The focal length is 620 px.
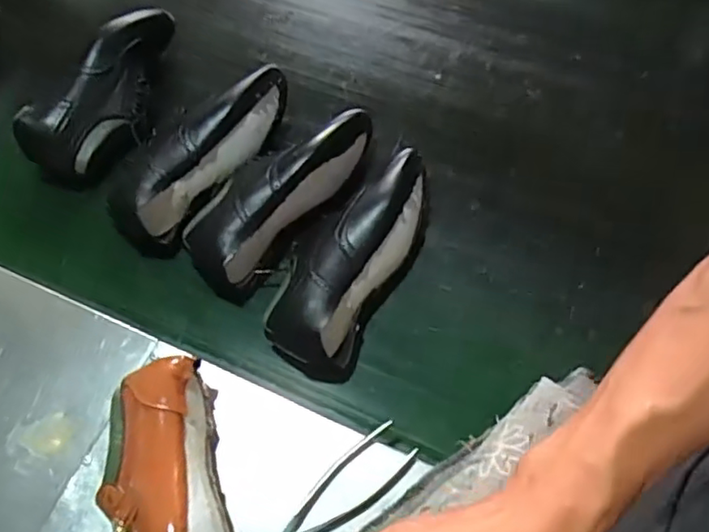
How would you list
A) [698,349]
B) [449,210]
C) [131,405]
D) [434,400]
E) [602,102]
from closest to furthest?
[698,349] < [131,405] < [434,400] < [449,210] < [602,102]

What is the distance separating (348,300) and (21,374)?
1.095 feet

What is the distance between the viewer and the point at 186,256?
71.1 centimetres

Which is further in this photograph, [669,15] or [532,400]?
[669,15]

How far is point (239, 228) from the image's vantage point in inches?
25.52

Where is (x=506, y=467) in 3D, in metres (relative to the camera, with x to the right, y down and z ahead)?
(0.121, 0.160, 0.496)

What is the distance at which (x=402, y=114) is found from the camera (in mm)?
795

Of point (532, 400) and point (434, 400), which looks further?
point (434, 400)

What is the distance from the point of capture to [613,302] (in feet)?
2.16

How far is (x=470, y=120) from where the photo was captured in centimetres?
79.1

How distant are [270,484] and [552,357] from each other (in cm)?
67.4

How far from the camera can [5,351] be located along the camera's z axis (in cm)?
63.0

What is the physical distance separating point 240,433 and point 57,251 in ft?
1.65

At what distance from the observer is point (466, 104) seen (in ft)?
2.63

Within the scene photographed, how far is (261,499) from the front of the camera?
44.03 inches

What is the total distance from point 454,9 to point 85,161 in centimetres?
54.5

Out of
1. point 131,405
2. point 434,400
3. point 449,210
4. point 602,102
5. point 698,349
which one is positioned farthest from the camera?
point 602,102

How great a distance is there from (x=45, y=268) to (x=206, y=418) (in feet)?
1.09

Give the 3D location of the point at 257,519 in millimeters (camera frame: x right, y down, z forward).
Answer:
(-172, 450, 1109)

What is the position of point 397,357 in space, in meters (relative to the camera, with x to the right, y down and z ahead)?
(0.045, 0.094, 0.645)

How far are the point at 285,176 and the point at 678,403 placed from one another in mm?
456

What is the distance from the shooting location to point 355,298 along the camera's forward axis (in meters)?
0.64

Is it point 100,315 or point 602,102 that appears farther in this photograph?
point 602,102
